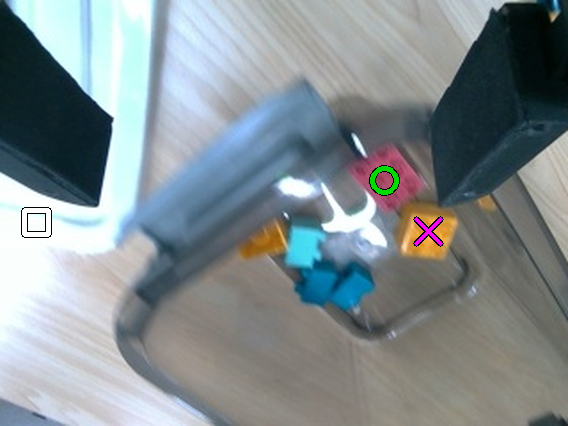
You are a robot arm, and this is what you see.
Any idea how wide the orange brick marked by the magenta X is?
0.036 meters.
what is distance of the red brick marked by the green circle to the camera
0.246 meters.
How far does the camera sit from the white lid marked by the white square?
0.260 meters.
